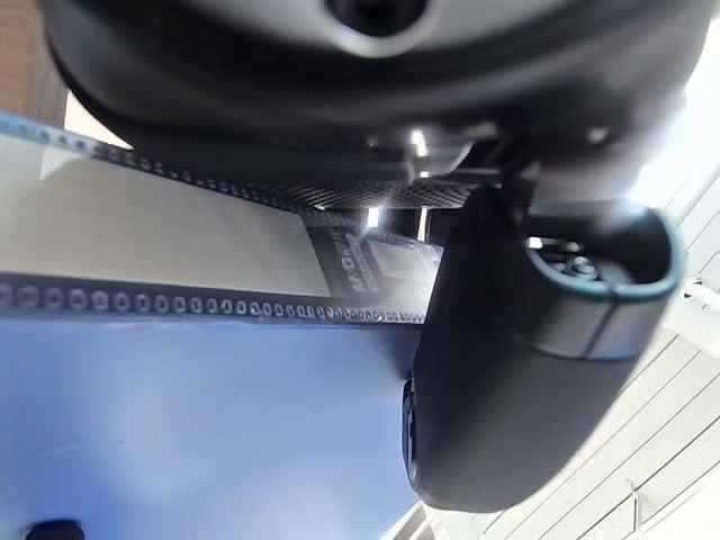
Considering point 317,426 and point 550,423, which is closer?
point 550,423

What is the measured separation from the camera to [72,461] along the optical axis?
6.5 cm

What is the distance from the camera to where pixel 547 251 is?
42mm

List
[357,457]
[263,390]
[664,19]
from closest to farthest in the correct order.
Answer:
[664,19]
[263,390]
[357,457]

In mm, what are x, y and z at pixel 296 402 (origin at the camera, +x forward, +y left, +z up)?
(71, 16, -24)

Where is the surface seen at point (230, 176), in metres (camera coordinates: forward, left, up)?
(0.061, 0.026, 0.020)

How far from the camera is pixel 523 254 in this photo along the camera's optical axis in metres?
0.038

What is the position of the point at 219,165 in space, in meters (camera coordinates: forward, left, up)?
(0.055, 0.025, 0.020)

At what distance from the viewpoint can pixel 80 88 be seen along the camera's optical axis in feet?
0.135

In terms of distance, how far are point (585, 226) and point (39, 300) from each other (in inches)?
2.39

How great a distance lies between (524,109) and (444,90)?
11mm

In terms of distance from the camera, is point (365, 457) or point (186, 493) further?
point (365, 457)

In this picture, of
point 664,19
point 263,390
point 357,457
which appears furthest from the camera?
point 357,457

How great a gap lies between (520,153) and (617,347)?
0.097 feet

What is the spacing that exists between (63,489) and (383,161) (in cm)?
6.5

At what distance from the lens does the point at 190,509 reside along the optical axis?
0.075 m

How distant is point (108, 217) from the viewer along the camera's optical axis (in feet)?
0.199

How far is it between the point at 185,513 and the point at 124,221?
6.4 cm

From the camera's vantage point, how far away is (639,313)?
29 mm

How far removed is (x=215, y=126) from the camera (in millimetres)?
50

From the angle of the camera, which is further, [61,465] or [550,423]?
[61,465]

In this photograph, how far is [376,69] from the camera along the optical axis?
45 millimetres

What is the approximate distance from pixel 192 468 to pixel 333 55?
2.97 inches
